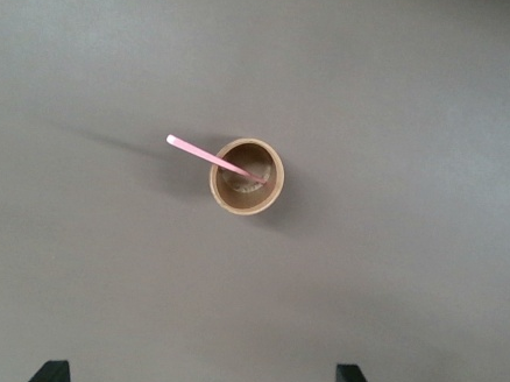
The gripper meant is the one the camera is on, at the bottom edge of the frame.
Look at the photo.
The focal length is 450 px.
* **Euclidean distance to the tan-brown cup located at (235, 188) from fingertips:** 17 inches
